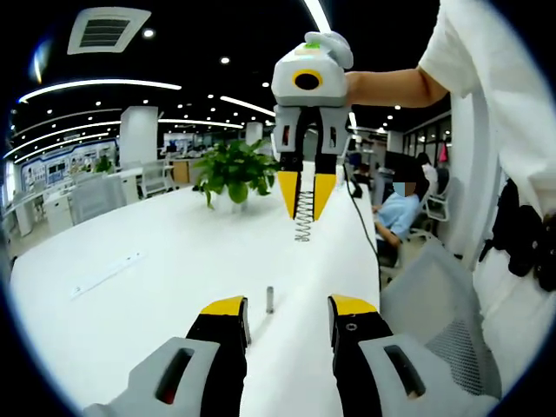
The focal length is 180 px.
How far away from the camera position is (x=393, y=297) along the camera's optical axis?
0.30 metres

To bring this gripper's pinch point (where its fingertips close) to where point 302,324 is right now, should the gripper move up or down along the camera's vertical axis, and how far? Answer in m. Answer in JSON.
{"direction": "down", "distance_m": 0.136}

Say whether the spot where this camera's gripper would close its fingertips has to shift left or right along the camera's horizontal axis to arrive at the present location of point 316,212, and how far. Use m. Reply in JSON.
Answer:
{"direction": "right", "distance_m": 0.028}

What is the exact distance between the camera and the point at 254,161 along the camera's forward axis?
2.202 feet

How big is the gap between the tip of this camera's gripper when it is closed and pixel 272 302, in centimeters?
20.5

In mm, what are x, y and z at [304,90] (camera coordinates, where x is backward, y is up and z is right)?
(-160, 124, 20)

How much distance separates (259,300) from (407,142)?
6617 mm

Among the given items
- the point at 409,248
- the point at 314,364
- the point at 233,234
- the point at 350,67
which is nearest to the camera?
the point at 350,67

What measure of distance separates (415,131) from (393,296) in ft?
20.43

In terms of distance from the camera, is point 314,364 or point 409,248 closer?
point 314,364

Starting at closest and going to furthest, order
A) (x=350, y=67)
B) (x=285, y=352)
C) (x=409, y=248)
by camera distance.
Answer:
(x=350, y=67) < (x=285, y=352) < (x=409, y=248)

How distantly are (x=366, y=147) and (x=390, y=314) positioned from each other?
5947mm

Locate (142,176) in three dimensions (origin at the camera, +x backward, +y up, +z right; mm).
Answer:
(-2224, 544, -2232)

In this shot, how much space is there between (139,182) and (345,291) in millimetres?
3244

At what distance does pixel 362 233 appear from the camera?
0.63 metres

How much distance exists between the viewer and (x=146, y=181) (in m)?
2.31

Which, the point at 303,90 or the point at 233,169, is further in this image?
the point at 233,169

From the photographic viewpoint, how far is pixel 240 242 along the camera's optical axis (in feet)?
1.74

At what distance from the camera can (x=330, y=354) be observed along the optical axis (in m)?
0.21

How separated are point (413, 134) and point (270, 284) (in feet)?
20.97

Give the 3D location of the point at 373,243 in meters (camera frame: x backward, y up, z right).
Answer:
(-0.556, -0.107, 0.292)

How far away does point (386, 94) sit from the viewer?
9.10 inches

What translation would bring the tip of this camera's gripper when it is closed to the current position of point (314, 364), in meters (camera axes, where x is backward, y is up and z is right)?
(-0.082, -0.164, 0.039)

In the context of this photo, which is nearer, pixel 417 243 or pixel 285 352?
pixel 285 352

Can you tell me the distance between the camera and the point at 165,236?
515mm

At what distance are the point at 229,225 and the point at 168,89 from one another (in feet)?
16.98

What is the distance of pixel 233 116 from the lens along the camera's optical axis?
18.503 feet
